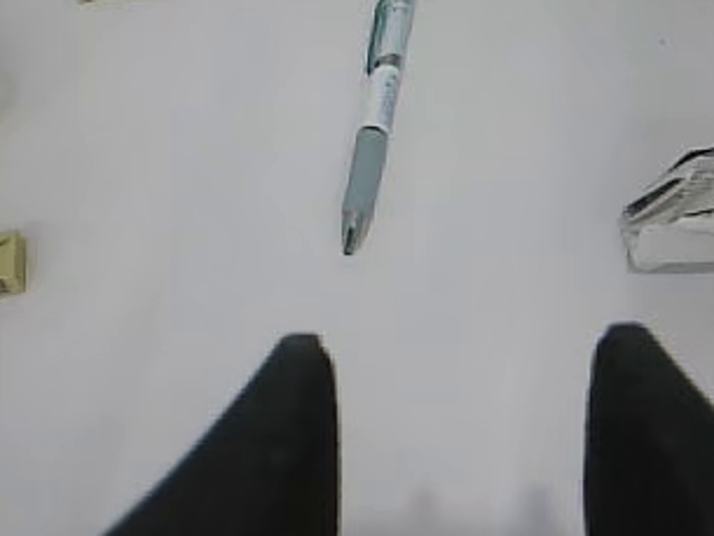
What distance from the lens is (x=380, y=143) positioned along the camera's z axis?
1.392ft

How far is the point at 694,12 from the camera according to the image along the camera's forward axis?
454 millimetres

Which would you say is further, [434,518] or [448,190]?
[448,190]

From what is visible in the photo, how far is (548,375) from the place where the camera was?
37.1cm

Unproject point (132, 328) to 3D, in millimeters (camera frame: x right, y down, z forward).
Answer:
(-75, 20, 401)

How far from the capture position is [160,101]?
457mm

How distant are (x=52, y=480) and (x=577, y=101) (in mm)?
227

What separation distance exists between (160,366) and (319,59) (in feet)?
0.469

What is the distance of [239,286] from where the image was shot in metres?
0.404

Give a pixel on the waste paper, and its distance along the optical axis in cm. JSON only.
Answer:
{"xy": [710, 216], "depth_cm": 39.0}

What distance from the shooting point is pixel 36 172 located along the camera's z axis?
444 millimetres

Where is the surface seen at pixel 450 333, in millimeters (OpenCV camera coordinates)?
(31, 22, 384)

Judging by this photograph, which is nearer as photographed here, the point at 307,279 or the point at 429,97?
the point at 307,279

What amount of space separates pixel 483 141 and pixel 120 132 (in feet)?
0.457

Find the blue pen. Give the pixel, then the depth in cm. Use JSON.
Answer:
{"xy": [380, 104], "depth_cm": 43.4}

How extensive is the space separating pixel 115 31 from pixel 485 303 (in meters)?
0.203

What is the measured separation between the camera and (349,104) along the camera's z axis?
44.6cm

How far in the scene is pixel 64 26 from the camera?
0.486 metres
